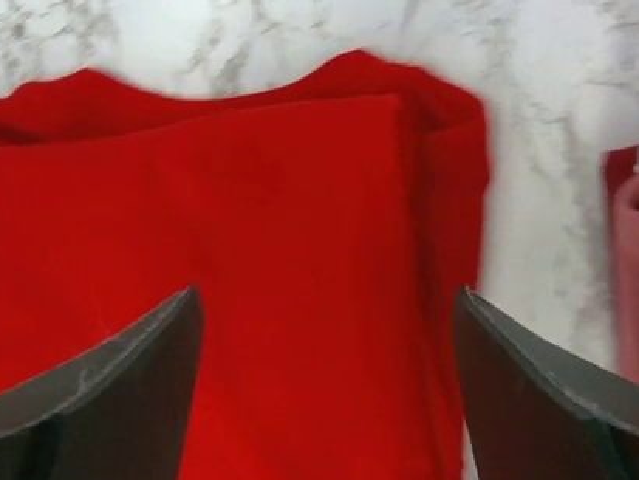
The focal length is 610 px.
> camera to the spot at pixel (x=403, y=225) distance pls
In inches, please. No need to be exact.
8 inches
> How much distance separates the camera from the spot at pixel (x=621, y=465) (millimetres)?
63 millimetres
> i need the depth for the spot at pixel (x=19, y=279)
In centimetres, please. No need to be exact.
24 centimetres
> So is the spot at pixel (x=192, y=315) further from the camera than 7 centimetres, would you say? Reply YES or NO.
YES
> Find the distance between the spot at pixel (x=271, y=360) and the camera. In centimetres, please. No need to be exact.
23 centimetres
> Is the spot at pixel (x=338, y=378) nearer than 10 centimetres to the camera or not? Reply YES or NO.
NO
